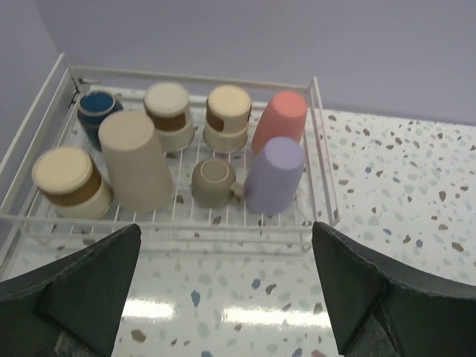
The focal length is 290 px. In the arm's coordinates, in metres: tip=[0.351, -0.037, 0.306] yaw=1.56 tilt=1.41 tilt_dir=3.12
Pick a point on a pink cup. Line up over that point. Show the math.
Pink cup: at (283, 117)
Going straight down, the gripper lands at: (211, 314)
Offset right in the picture ≈ 0.083 m
Offset up in the picture ≈ 0.233 m
Picture right, in the arm's axes = (cos(yaw), sin(yaw)) = (cos(1.56), sin(1.56)) = (0.011, 1.000)
Picture up, in the arm's axes = (-sin(yaw), cos(yaw)) = (-1.000, 0.011)
Move = offset right × picture right + offset up × picture up = 0.083 × (0.011, 1.000) + 0.233 × (-1.000, 0.011) = (-0.232, 0.086) m
New position = tip + move = (0.351, -0.037) + (-0.232, 0.086) = (0.119, 0.049) m
Length of the move = √((-0.232)² + 0.086²) = 0.247 m
Lined up before moving (within 0.02 m)? 0.247 ≥ 0.02, so no
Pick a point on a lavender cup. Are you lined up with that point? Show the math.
Lavender cup: at (271, 182)
Going straight down, the gripper lands at: (211, 314)
Offset right in the picture ≈ 0.066 m
Offset up in the picture ≈ 0.141 m
Picture right, in the arm's axes = (cos(yaw), sin(yaw)) = (cos(1.56), sin(1.56)) = (0.011, 1.000)
Picture up, in the arm's axes = (-sin(yaw), cos(yaw)) = (-1.000, 0.011)
Move = offset right × picture right + offset up × picture up = 0.066 × (0.011, 1.000) + 0.141 × (-1.000, 0.011) = (-0.140, 0.068) m
New position = tip + move = (0.351, -0.037) + (-0.140, 0.068) = (0.211, 0.031) m
Length of the move = √((-0.140)² + 0.068²) = 0.156 m
Lined up (within 0.02 m)? 0.156 ≥ 0.02, so no
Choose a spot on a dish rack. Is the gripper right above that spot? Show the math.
Dish rack: at (184, 227)
Going straight down, the gripper lands at: (211, 314)
Offset right in the picture ≈ -0.046 m
Offset up in the picture ≈ 0.107 m
Picture right, in the arm's axes = (cos(yaw), sin(yaw)) = (cos(1.56), sin(1.56)) = (0.011, 1.000)
Picture up, in the arm's axes = (-sin(yaw), cos(yaw)) = (-1.000, 0.011)
Move = offset right × picture right + offset up × picture up = -0.046 × (0.011, 1.000) + 0.107 × (-1.000, 0.011) = (-0.108, -0.045) m
New position = tip + move = (0.351, -0.037) + (-0.108, -0.045) = (0.243, -0.082) m
Length of the move = √((-0.108)² + (-0.045)²) = 0.117 m
Lined up (within 0.02 m)? 0.117 ≥ 0.02, so no
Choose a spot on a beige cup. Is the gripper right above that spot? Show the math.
Beige cup: at (216, 189)
Going straight down, the gripper lands at: (211, 314)
Offset right in the picture ≈ -0.005 m
Offset up in the picture ≈ 0.144 m
Picture right, in the arm's axes = (cos(yaw), sin(yaw)) = (cos(1.56), sin(1.56)) = (0.011, 1.000)
Picture up, in the arm's axes = (-sin(yaw), cos(yaw)) = (-1.000, 0.011)
Move = offset right × picture right + offset up × picture up = -0.005 × (0.011, 1.000) + 0.144 × (-1.000, 0.011) = (-0.144, -0.003) m
New position = tip + move = (0.351, -0.037) + (-0.144, -0.003) = (0.207, -0.040) m
Length of the move = √((-0.144)² + (-0.003)²) = 0.144 m
Lined up (within 0.02 m)? 0.144 ≥ 0.02, so no
